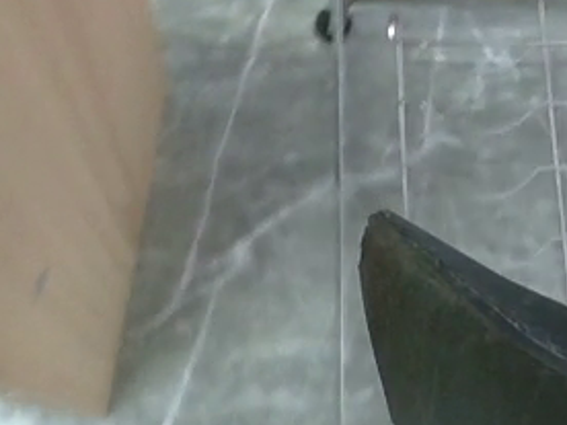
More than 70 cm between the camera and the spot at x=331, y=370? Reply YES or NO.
NO
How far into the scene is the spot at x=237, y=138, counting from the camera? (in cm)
50.6
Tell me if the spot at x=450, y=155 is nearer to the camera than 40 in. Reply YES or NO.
YES
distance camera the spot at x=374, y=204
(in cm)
50.1
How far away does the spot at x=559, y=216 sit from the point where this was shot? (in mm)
506
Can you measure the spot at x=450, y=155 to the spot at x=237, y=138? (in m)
0.130
